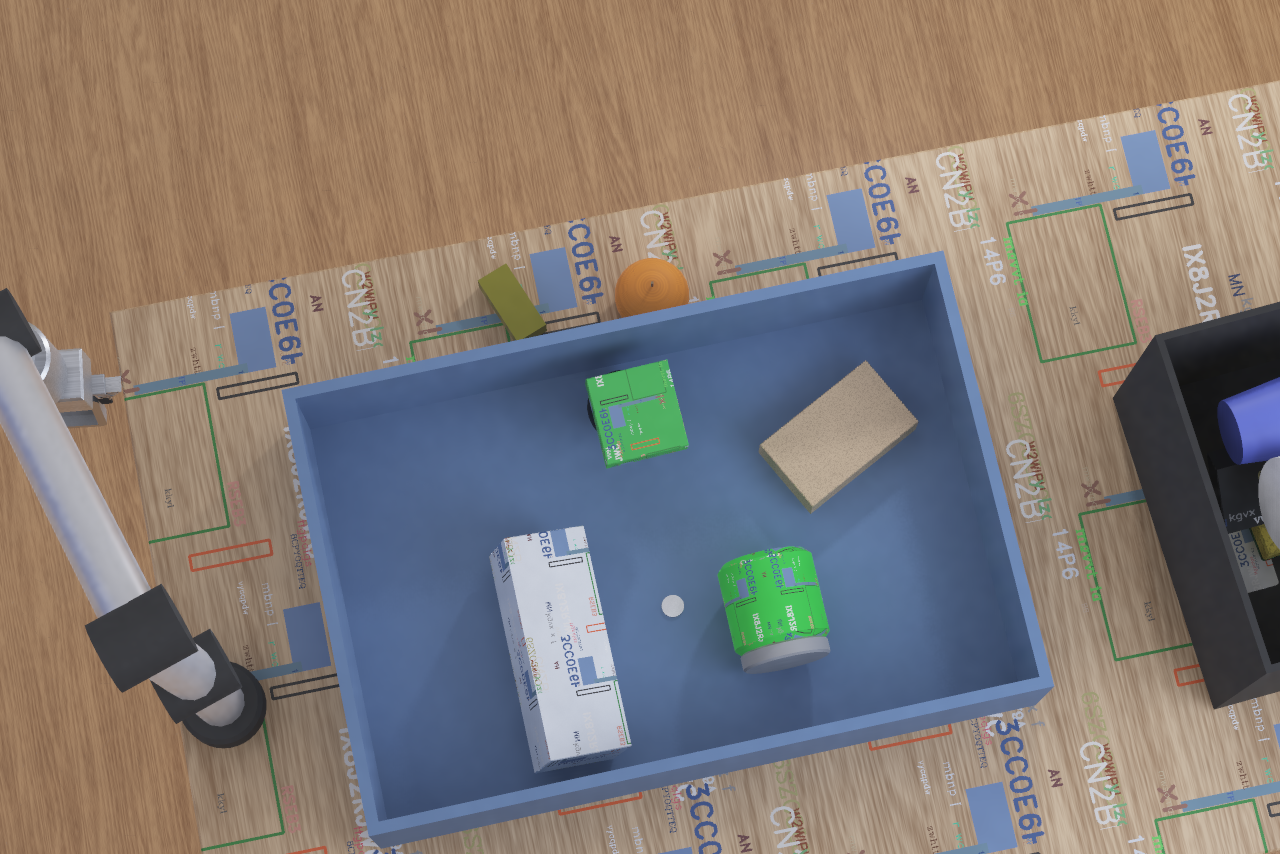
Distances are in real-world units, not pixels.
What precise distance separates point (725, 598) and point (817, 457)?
0.159m

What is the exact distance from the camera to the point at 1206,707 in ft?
8.364

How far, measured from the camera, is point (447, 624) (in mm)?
2563

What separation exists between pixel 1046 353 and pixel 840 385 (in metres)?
0.202

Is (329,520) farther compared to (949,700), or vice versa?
(329,520)

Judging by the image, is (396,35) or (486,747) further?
(396,35)

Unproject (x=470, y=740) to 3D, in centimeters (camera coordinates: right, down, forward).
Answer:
(-15.2, 28.1, 253.9)

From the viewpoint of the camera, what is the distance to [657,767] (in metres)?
2.416

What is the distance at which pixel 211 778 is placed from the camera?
8.312 feet

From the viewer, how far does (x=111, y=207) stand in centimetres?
348.2

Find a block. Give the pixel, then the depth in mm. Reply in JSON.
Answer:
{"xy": [511, 304], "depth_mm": 2613}

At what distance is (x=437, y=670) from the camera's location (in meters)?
2.553

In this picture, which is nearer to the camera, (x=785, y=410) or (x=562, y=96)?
(x=785, y=410)

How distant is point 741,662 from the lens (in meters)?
2.514

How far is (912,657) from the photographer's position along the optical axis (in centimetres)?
255.7

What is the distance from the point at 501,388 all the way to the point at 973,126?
1099mm

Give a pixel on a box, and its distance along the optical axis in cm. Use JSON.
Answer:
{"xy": [559, 649], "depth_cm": 248.2}

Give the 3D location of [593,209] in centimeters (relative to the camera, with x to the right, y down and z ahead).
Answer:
(-5.7, -26.7, 348.2)

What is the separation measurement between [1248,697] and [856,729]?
370 mm
